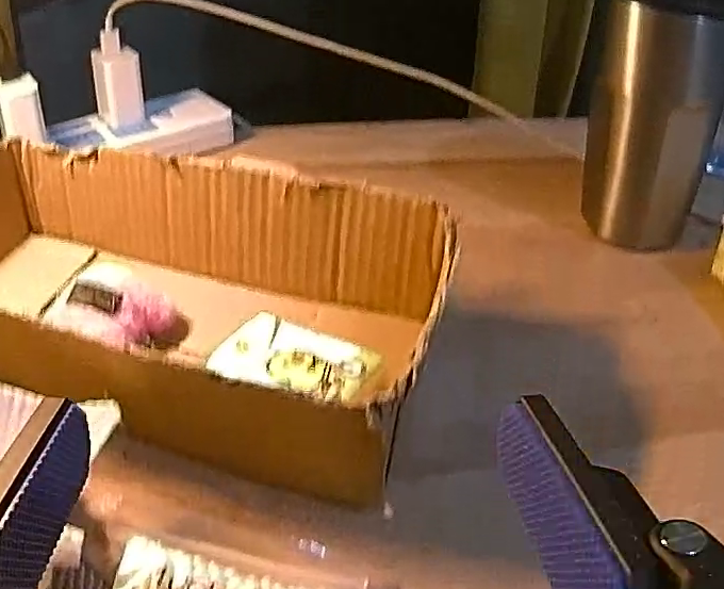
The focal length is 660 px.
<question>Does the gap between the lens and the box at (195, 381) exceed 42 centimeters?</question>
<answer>nope</answer>
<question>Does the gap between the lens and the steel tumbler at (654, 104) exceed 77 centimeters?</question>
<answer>nope</answer>
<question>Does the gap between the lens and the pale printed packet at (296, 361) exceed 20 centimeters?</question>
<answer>yep</answer>
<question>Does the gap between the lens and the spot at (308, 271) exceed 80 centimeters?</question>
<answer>nope</answer>
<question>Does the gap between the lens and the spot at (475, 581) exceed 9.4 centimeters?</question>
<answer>yep</answer>
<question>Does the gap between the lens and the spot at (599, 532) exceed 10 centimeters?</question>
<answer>nope</answer>
